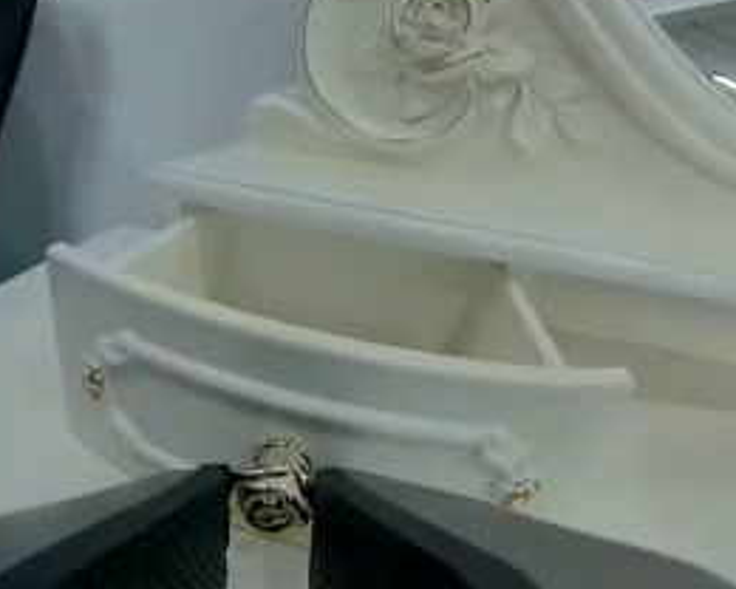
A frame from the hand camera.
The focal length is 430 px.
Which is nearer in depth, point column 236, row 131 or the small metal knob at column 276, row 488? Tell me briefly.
The small metal knob at column 276, row 488.

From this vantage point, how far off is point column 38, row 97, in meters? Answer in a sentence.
It's roughly 0.347 m from the lens.

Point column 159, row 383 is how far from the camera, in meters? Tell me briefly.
Close to 0.113 m.

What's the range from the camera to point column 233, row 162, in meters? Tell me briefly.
0.214 m.

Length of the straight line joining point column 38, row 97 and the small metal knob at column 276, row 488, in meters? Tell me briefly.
Best guess: 0.484 m.

